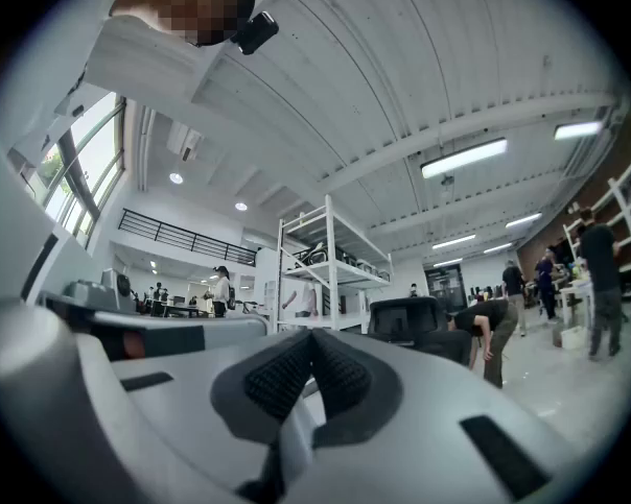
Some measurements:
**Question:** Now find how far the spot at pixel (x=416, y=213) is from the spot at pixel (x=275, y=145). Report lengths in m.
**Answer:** Roughly 3.106 m.

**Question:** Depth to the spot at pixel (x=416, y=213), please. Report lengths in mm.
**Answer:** The spot at pixel (x=416, y=213) sits about 3089 mm away.

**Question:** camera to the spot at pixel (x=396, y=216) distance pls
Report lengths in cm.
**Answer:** Somewhere near 325.3 cm.

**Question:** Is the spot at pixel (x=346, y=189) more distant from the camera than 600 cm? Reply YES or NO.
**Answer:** NO

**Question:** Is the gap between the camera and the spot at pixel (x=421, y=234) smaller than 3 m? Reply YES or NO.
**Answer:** NO

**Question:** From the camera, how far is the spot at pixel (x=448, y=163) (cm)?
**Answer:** Maybe 138.4 cm.

